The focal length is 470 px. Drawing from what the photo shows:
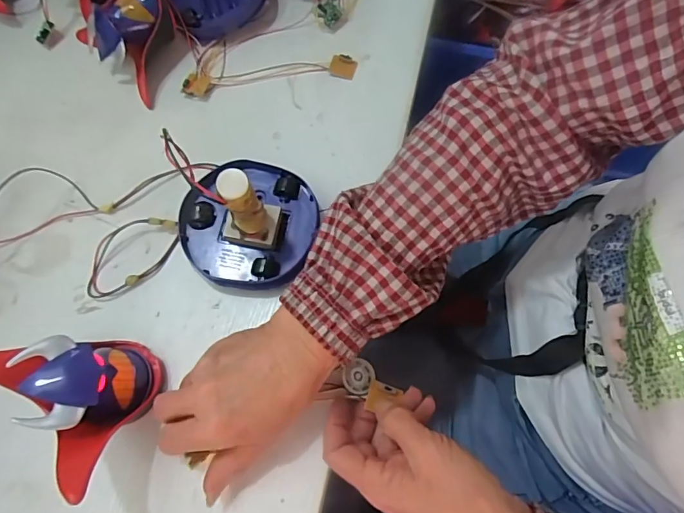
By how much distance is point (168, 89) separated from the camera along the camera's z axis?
0.46 m

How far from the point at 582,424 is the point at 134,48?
0.53 meters

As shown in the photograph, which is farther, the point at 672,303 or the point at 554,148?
the point at 554,148

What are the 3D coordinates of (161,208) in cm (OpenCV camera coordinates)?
(-15.9, -4.2, 41.7)

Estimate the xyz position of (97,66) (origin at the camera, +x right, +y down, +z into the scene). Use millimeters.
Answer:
(-243, -189, 471)

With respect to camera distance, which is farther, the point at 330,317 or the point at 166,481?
the point at 166,481

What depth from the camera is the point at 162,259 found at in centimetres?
39.9

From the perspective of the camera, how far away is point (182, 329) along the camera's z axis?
15.02 inches

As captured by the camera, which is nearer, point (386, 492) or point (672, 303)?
point (672, 303)

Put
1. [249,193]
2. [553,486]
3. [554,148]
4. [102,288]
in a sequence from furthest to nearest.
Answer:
1. [553,486]
2. [102,288]
3. [249,193]
4. [554,148]

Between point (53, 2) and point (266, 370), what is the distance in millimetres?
485

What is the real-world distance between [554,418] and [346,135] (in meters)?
0.31

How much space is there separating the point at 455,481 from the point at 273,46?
418 millimetres

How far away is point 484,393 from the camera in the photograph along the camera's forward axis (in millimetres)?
479

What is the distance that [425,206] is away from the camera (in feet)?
0.97

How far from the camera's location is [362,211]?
0.31 meters

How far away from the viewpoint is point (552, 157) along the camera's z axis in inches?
11.45

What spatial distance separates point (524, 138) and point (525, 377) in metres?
0.22

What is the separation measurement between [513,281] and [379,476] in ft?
0.75

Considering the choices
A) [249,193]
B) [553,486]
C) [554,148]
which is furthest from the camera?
[553,486]

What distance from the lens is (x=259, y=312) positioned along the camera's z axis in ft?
1.25

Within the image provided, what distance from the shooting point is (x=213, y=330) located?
0.38m

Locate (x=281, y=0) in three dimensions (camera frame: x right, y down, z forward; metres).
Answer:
(-0.063, -0.267, 0.490)
